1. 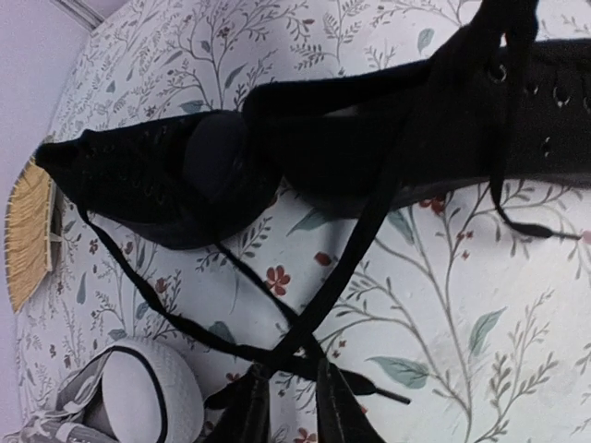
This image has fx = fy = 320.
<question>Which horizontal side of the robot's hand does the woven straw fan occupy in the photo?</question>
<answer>left</answer>
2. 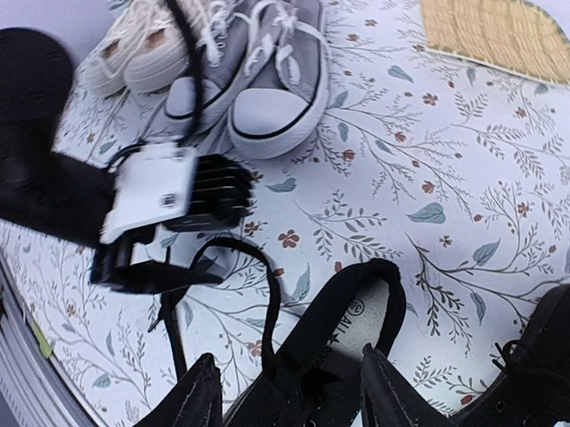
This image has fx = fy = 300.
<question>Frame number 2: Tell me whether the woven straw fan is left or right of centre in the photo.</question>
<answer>right</answer>
